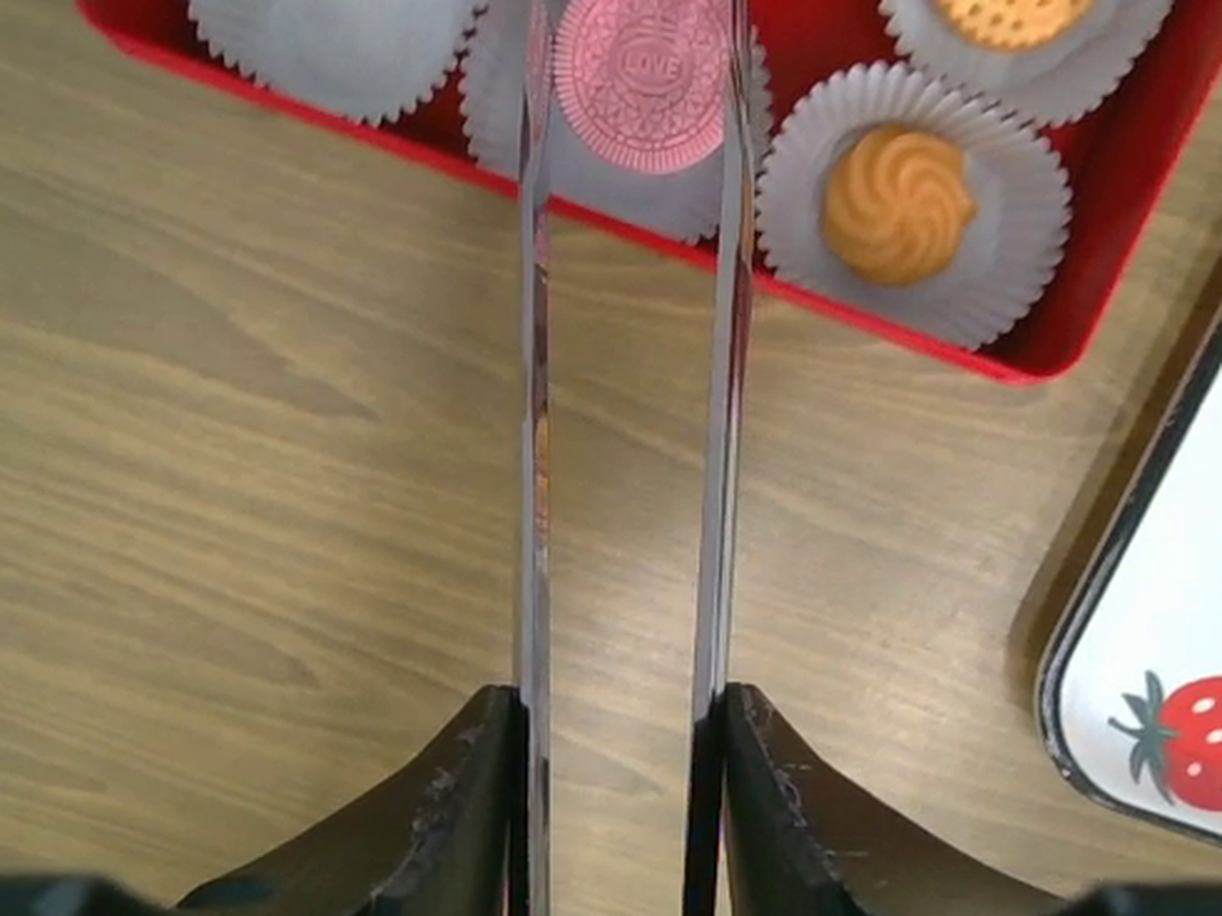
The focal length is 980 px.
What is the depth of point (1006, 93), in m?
0.26
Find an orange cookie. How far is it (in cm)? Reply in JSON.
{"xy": [902, 207], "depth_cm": 26.4}
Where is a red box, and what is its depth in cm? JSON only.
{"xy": [817, 28], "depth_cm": 25.7}
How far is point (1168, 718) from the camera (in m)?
0.32
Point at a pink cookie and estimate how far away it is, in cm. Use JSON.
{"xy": [625, 115], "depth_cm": 25.0}
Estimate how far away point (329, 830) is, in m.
0.09
